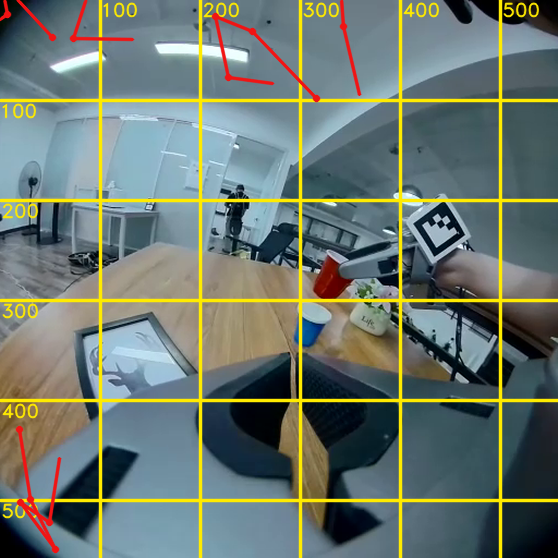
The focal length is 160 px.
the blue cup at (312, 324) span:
98 millimetres
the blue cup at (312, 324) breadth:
61 millimetres
